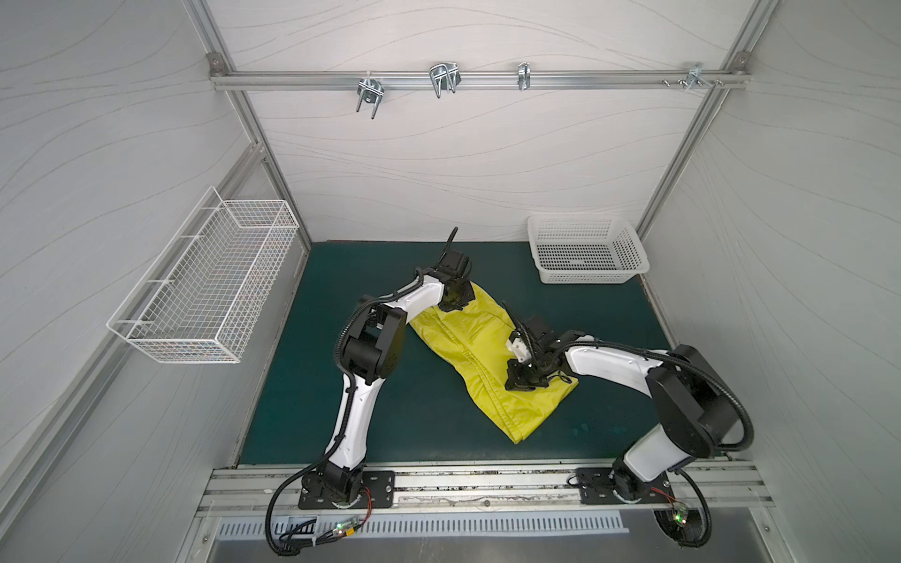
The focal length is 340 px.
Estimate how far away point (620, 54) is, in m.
0.80
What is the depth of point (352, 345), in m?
0.60
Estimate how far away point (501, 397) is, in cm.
86.7
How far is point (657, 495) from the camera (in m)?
0.74
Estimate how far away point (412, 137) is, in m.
0.93
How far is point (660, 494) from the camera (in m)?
0.74
